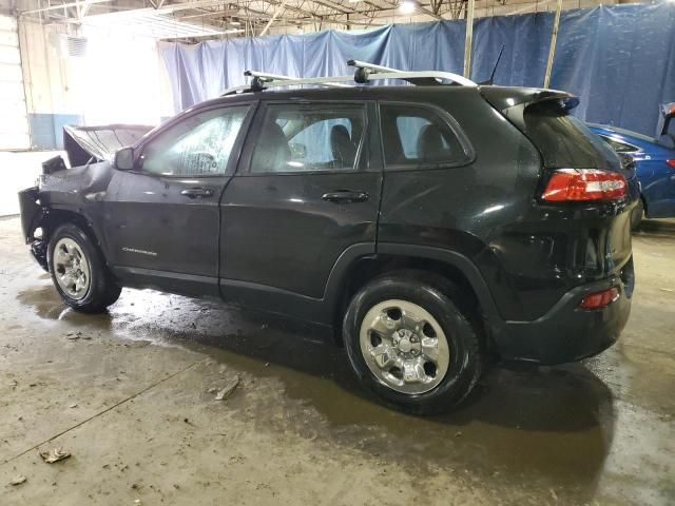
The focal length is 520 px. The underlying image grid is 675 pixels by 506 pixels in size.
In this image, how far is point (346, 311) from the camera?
293 centimetres

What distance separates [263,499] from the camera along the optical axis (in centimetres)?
213

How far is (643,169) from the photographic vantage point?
6762 millimetres

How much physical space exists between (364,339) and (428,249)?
0.64 m

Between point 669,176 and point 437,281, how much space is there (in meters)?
5.67

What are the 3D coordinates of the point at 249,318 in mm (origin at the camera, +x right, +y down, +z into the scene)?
(-691, 517, 4074)

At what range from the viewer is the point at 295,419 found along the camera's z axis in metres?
2.71

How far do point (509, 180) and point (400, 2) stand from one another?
15087 mm

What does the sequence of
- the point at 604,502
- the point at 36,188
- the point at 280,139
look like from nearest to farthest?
the point at 604,502 → the point at 280,139 → the point at 36,188

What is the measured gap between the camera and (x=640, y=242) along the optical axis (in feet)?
22.1

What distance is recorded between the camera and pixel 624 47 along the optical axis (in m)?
8.16

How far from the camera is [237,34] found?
21.0 m

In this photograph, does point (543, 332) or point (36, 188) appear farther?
point (36, 188)

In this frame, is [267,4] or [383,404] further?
[267,4]

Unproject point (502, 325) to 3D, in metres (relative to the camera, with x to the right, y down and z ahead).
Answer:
(0.78, 0.34, 2.46)

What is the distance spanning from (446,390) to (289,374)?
1.03 metres

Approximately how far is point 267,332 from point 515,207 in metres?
2.14

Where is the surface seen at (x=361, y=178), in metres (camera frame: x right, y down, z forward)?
(0.12, -0.39, 2.72)

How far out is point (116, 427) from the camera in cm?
264

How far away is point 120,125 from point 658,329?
19.5 feet

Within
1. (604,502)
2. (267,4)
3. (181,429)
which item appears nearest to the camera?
(604,502)

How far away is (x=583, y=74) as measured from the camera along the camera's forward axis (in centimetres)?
841

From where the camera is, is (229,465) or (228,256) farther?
(228,256)
